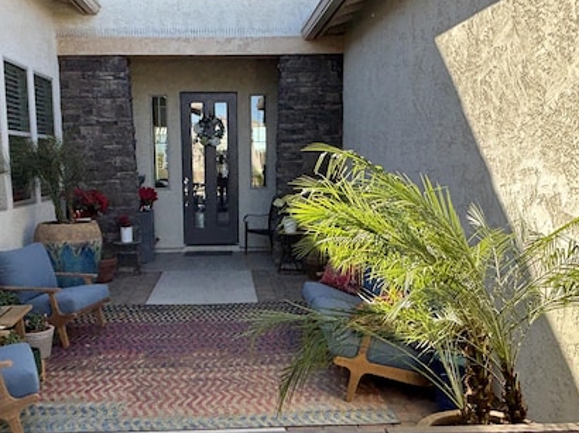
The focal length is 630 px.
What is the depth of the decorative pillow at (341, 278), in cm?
561.7
